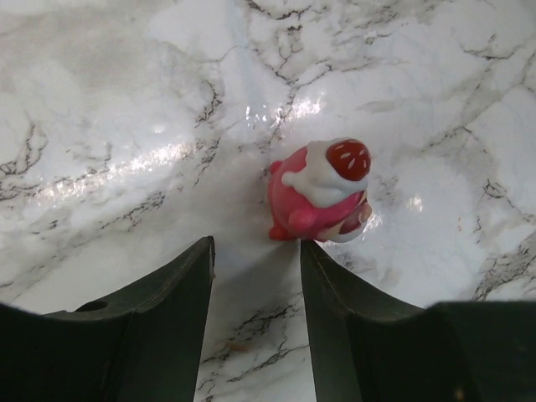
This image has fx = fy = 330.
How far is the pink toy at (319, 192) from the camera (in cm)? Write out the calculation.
Physical size ≈ 3.7 cm
Endpoints: (318, 141), (320, 241)
Size in the image = sqrt((320 - 318)^2 + (241 - 141)^2) = 100 px
Depth = focal length * physical size / size in the image = 330 * 3.7 / 100 = 12.2 cm
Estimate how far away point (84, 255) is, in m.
0.146
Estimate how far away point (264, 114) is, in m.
0.153
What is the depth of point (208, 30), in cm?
14.6
